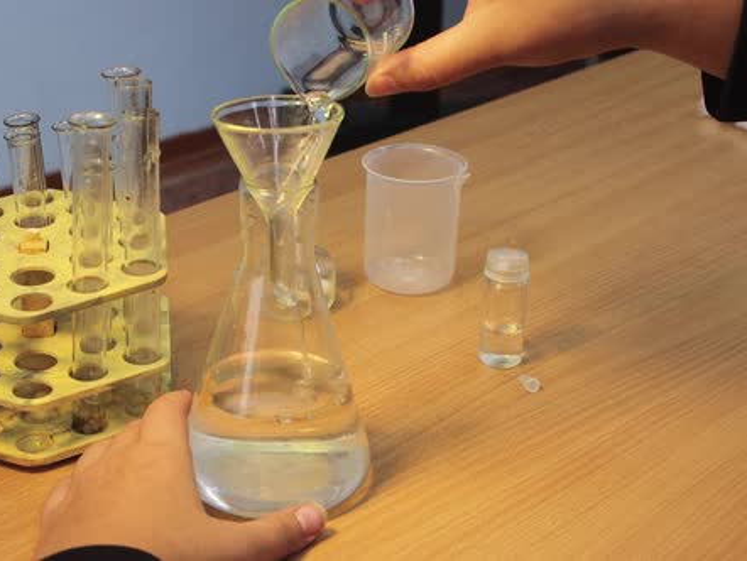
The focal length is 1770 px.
Not the length, the width: how wide is the empty test tube at [92, 240]?
A. 82 mm B. 19 mm C. 50 mm D. 31 mm
B.
From the camera, how far is the small glass vial?
A. 1092 mm B. 4356 mm C. 8700 mm D. 2181 mm
A.
how long the empty test tube at [92, 240] is?
A. 117 mm B. 51 mm C. 177 mm D. 78 mm
C.
Longest side of the plastic beaker — how long?
A. 97 mm B. 180 mm
A.
How much jaw opening does the plastic beaker require?
A. 19 mm B. 106 mm C. 34 mm D. 60 mm
D.
